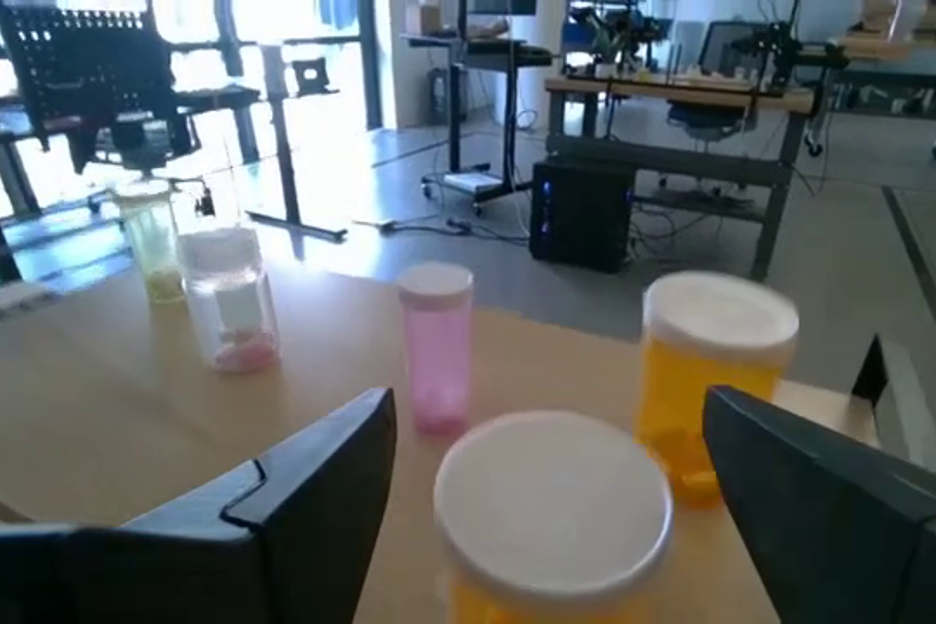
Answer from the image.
> Reading the image from its top edge downward, does the pink bottle located at (434, 285) come after the white cap located at (550, 494)?
no
> If a flash went off at the camera, which object would its light reach first, the white cap located at (550, 494) or the pink bottle located at (434, 285)?
the white cap
